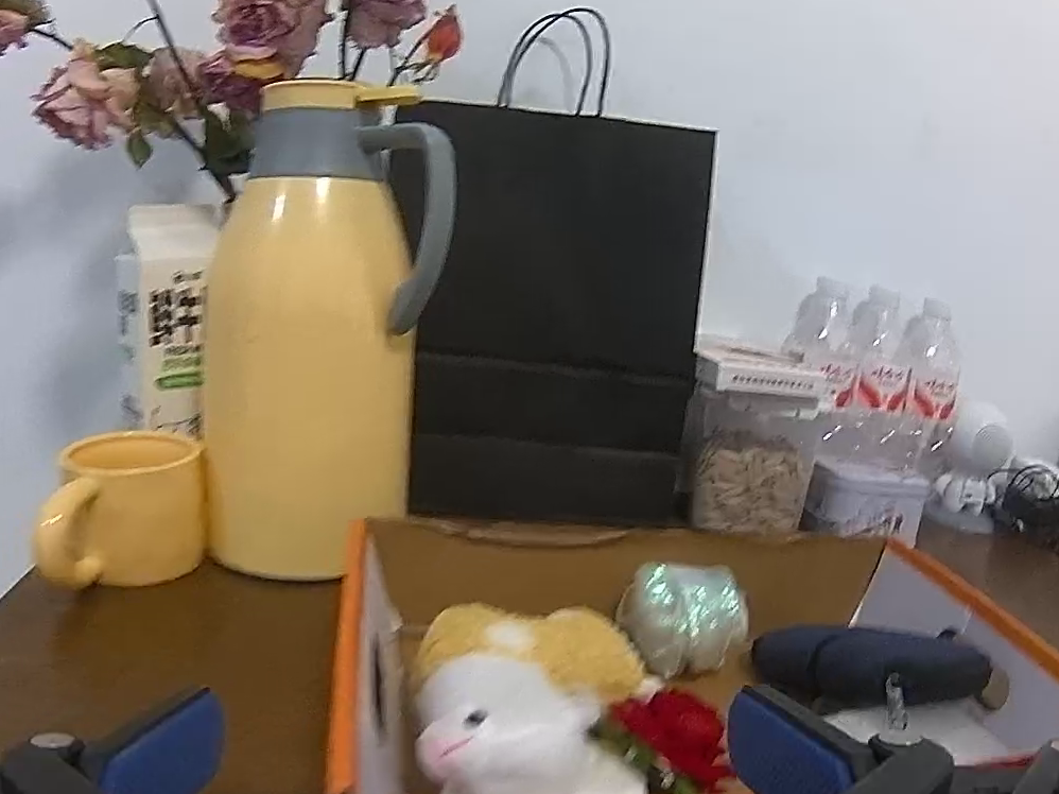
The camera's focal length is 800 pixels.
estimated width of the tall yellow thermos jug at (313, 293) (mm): 131
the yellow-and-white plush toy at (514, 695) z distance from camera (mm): 289
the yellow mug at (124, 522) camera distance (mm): 452
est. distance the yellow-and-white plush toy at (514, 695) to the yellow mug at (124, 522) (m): 0.29
